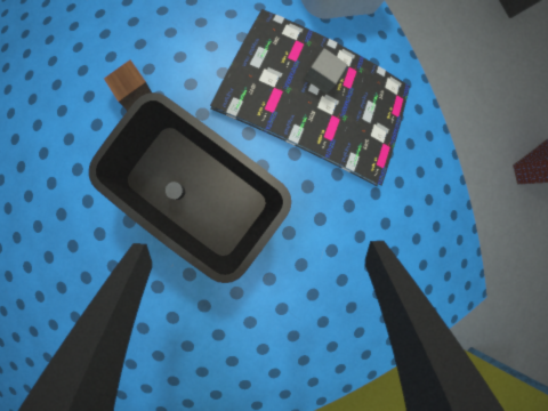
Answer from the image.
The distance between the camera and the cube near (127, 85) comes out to 232 millimeters.
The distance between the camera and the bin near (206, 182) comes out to 275 millimeters.
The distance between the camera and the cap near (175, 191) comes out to 244 millimeters.
